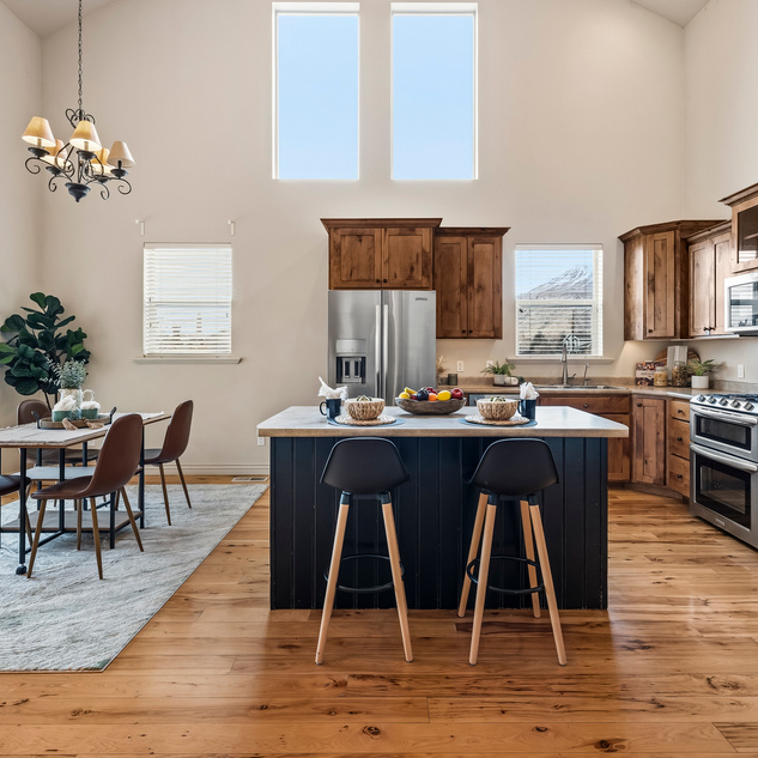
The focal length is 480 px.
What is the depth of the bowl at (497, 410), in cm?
250.0
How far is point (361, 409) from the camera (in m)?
2.440
